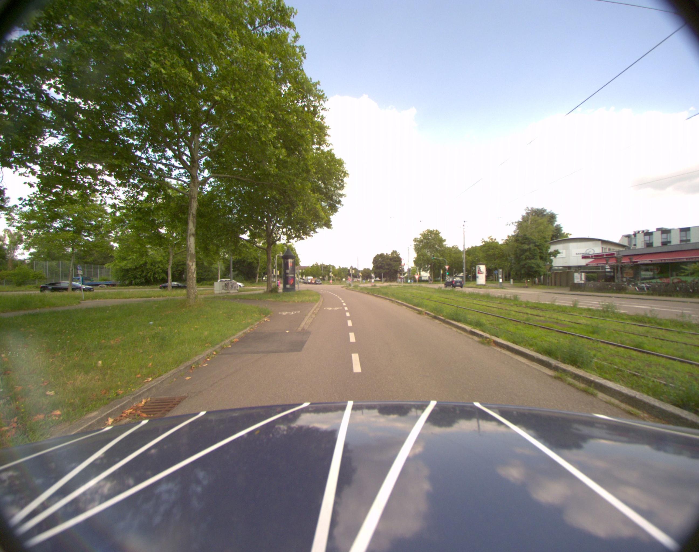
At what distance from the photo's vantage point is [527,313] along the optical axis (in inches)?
424

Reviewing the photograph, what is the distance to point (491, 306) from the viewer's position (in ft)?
44.8

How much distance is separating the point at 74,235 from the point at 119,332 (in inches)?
1248

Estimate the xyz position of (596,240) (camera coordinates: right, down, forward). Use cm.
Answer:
(4859, -758, 4853)

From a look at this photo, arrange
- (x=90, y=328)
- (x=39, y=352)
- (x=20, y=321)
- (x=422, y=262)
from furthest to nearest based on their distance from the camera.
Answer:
1. (x=422, y=262)
2. (x=20, y=321)
3. (x=90, y=328)
4. (x=39, y=352)

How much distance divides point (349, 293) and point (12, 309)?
69.9ft

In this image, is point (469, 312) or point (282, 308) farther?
point (282, 308)

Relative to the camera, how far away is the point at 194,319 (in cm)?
866

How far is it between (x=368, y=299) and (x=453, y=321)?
10.9 metres

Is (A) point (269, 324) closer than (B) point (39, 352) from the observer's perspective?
No

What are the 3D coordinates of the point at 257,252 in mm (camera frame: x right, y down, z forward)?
(-22544, -6284, 59129)

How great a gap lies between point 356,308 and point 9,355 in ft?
35.6

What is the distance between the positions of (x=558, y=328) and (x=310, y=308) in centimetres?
984

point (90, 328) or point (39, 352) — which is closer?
point (39, 352)

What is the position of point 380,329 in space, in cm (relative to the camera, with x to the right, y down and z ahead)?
(93, 160, 778)

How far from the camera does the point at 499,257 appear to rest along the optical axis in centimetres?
6570

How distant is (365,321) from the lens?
9173mm

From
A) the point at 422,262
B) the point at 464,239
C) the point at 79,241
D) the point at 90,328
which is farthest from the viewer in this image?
the point at 422,262

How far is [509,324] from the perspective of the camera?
8.35 meters

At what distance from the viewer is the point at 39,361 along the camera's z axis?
4.54 m

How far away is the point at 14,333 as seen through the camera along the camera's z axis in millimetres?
6779

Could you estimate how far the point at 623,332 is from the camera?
7.06 m

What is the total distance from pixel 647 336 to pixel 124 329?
1397 centimetres
